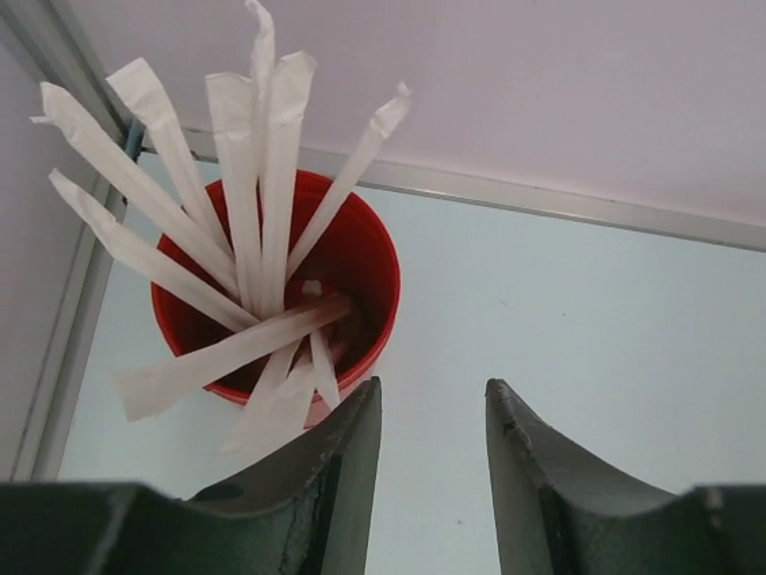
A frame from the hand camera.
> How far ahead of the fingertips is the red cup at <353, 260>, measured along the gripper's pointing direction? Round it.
0.14 m
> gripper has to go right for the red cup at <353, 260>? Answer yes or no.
no
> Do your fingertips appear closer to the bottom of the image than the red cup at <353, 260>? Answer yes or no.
yes
